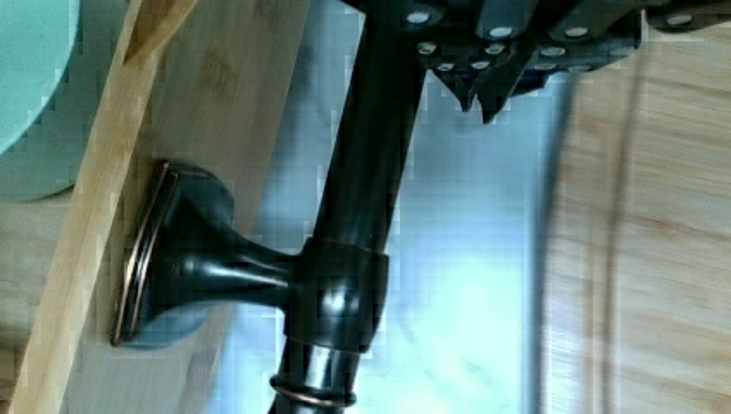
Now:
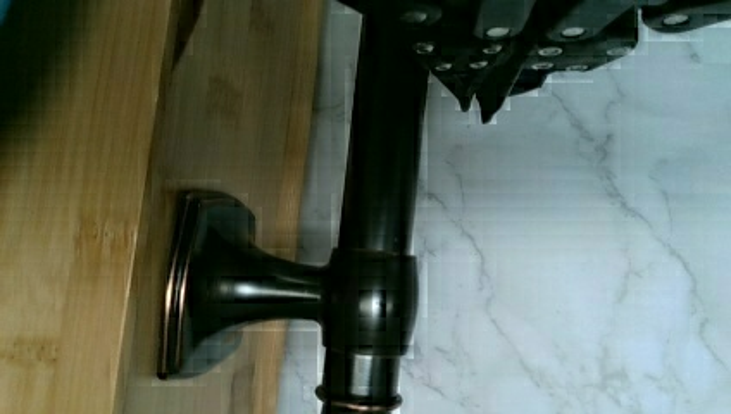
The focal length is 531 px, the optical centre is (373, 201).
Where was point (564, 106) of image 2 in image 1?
[315, 91]
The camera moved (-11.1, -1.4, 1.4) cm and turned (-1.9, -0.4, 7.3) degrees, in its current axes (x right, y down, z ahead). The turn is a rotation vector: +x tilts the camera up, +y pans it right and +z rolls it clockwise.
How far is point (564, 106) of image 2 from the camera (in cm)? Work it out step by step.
Same point in image 1: (315, 91)
Lens distortion: small
With the camera's turn undone = (315, 91) rotated by (1.9, 0.4, -7.3) degrees = (304, 81)
Shift in x = 304 - 564 = -260 px
Pixels from centre = 304 - 373 = -69 px
Depth = (focal length × move right - pixels from centre × move ahead) / shift = (531 × (-11.1) - (-69) × 1.4) / (-260) = (-5894.1 - (-96.6)) / (-260) = -5797.5 / (-260) = 22.3 cm
